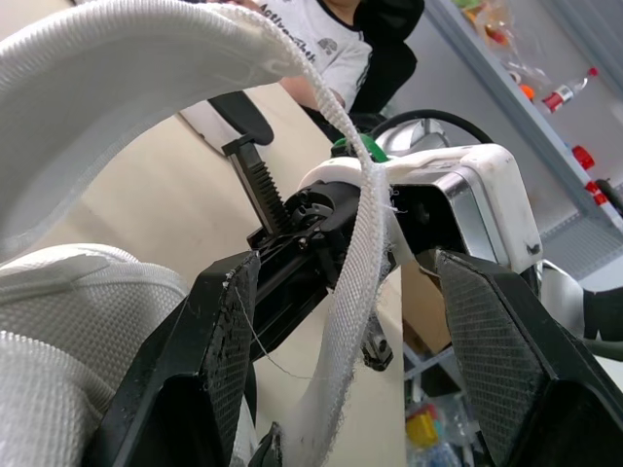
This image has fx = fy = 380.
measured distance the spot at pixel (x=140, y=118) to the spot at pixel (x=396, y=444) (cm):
24.5
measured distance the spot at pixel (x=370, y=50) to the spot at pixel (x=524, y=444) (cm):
114.1
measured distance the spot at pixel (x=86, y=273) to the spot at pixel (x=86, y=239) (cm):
9.1
